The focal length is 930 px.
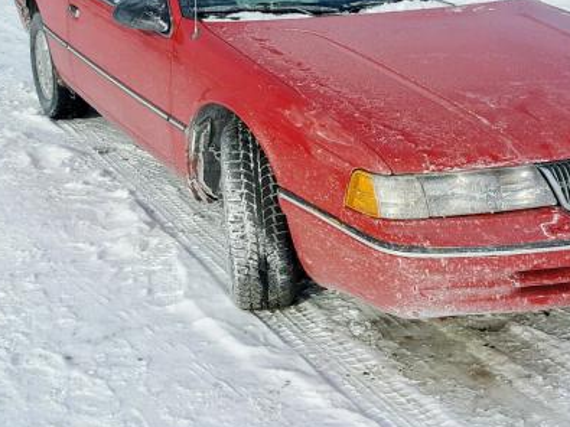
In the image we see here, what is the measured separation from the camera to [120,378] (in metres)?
2.99

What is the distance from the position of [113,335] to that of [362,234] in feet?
3.40

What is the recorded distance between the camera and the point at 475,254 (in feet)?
8.58

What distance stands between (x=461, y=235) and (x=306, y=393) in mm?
701

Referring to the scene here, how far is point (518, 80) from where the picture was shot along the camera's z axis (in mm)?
3005

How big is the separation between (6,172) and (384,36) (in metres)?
2.37

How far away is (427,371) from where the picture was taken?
2.99m

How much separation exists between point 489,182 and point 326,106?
563 millimetres

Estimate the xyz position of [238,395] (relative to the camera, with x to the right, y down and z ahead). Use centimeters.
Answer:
(-14, 56, 288)

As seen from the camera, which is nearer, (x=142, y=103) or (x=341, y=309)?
(x=341, y=309)

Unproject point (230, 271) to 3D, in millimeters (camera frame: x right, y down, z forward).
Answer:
(-195, 208, 3351)

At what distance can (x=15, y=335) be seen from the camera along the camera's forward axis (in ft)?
10.7

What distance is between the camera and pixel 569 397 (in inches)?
111

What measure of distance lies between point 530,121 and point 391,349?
0.91m

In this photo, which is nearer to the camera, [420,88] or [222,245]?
[420,88]

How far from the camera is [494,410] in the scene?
278 cm

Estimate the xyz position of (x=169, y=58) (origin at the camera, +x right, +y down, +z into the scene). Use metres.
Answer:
(-0.46, -0.62, 3.72)

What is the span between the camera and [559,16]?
3853 millimetres

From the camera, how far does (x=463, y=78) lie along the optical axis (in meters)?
3.01

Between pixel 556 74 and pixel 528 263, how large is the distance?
31.1 inches

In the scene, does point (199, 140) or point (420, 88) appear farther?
point (199, 140)
